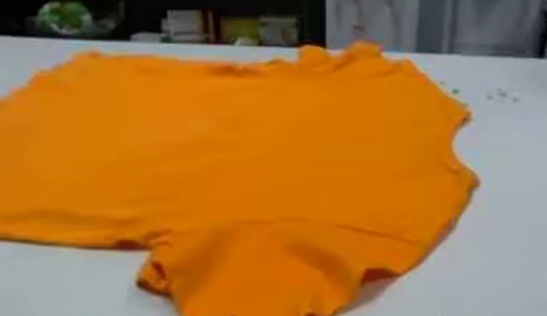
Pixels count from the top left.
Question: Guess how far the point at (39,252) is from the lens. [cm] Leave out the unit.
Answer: 38.5

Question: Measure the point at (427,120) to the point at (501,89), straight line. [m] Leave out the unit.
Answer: 0.154

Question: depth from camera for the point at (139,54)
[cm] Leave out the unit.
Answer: 83.2

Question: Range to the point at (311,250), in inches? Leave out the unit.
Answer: 13.7

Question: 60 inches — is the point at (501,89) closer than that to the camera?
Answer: Yep

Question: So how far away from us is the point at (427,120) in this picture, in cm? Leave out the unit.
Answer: 54.6

